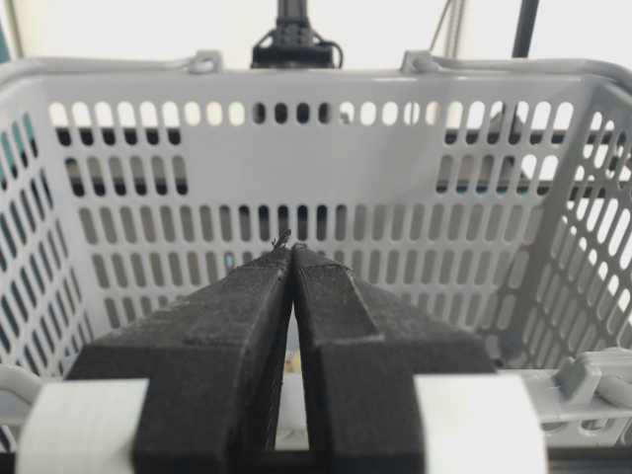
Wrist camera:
which is nearer, the spot at <416, 19> or the spot at <294, 147>
the spot at <294, 147>
Work out how far the spot at <26, 32> is from the camera's viewpoint.
105.6 cm
What's the distance to the spot at <97, 77> from the camera position?
38.6 cm
